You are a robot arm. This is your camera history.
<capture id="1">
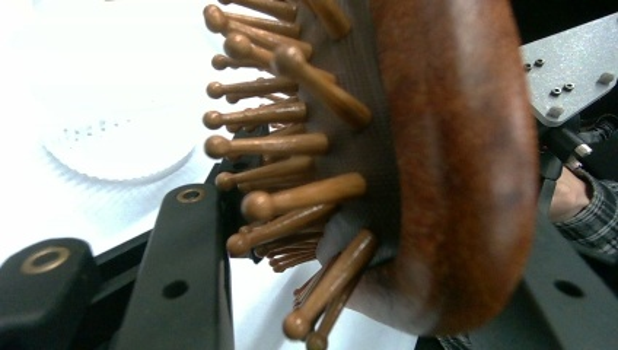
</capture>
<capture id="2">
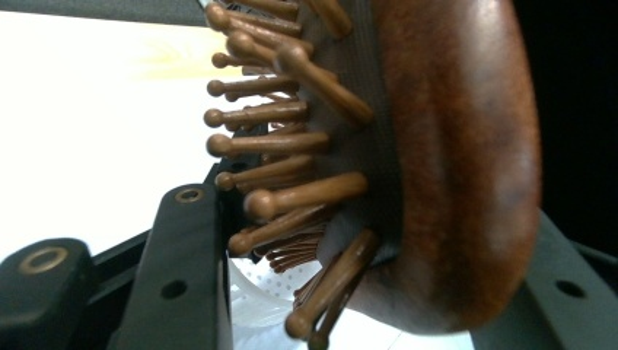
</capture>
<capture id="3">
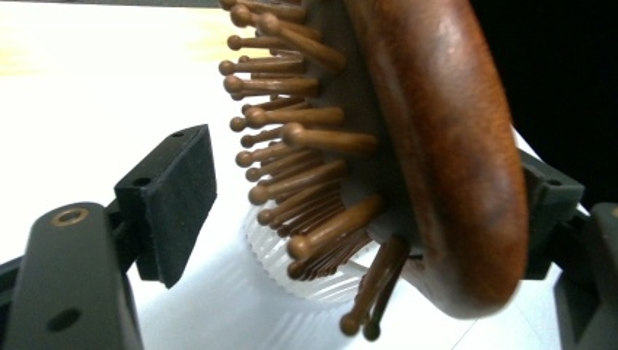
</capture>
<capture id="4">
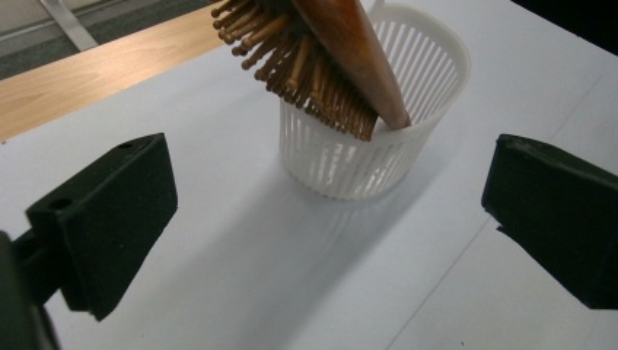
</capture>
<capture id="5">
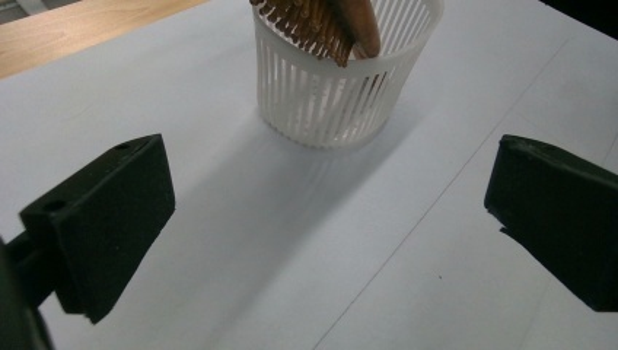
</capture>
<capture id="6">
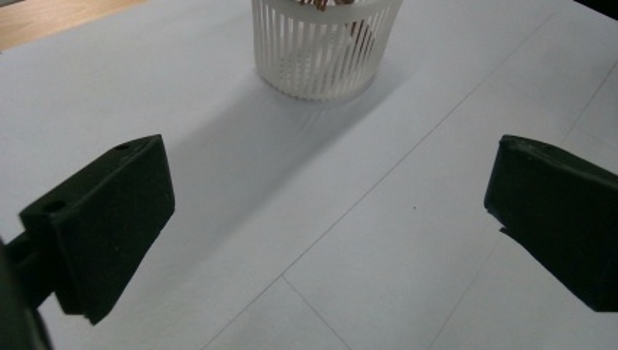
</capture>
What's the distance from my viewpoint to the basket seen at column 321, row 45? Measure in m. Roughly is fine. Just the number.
0.22
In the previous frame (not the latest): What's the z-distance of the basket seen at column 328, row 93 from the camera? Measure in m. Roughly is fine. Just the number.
0.19
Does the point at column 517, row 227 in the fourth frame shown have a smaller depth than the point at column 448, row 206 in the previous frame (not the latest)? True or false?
True
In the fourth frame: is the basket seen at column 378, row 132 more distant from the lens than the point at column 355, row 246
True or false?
False
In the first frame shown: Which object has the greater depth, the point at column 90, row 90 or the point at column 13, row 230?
point at column 90, row 90
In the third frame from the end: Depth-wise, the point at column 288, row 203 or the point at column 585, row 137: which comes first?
point at column 288, row 203
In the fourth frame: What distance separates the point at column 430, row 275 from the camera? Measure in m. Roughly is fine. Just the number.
0.23
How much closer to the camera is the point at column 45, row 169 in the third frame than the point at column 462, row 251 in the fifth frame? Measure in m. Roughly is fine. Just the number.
0.04
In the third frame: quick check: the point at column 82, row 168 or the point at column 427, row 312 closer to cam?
point at column 82, row 168
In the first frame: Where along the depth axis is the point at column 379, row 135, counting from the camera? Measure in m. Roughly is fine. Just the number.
0.06
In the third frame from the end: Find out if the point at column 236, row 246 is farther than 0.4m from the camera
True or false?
False
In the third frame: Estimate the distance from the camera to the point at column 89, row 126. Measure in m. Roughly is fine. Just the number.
0.21
